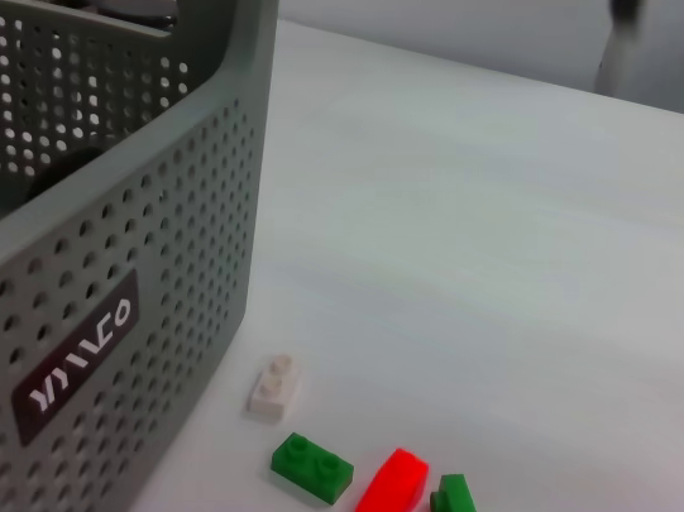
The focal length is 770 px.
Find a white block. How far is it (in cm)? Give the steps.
Pixel: (272, 384)
Edges: (262, 416), (289, 355)
Apparent span = √((289 − 262)² + (416 − 355)²) = 67 px
Physical span ≈ 3.2 cm
Distance from the camera = focal length × physical span / apparent span = 770 × 3.2 / 67 = 36.8 cm
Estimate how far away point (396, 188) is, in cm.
54.4
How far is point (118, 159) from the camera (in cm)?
20.6
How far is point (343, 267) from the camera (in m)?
0.454
